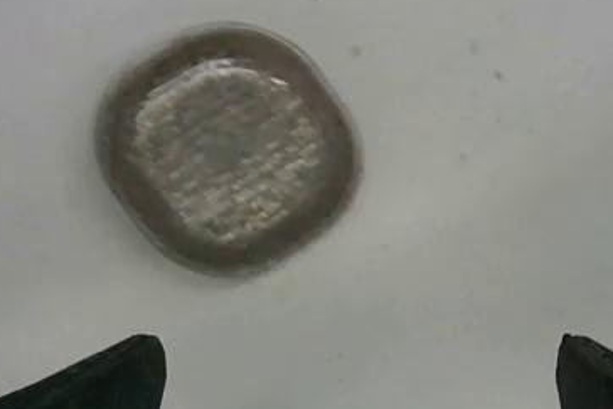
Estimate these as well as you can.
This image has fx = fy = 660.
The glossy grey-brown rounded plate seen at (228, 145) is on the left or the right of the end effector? Left
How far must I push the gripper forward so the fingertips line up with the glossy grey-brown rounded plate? Around 9.5 inches
